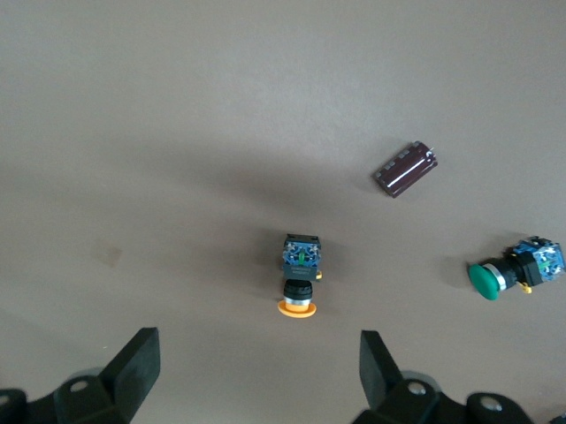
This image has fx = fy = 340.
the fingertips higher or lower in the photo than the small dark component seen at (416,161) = lower
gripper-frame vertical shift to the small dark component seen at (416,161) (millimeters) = up 90
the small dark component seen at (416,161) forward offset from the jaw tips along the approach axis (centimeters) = 15.7
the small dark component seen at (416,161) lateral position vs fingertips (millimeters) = right 131
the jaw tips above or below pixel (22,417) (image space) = above
